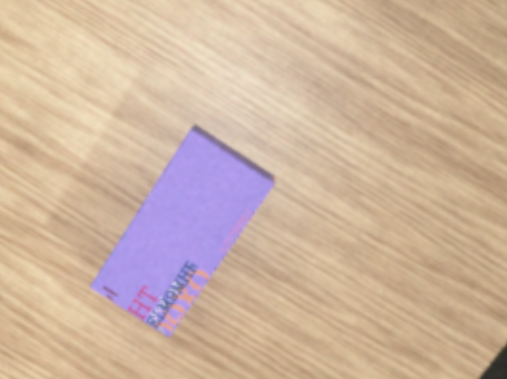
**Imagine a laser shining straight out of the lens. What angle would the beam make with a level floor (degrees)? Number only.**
78

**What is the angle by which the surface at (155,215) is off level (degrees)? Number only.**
0

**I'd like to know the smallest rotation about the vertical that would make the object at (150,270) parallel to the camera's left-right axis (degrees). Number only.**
56

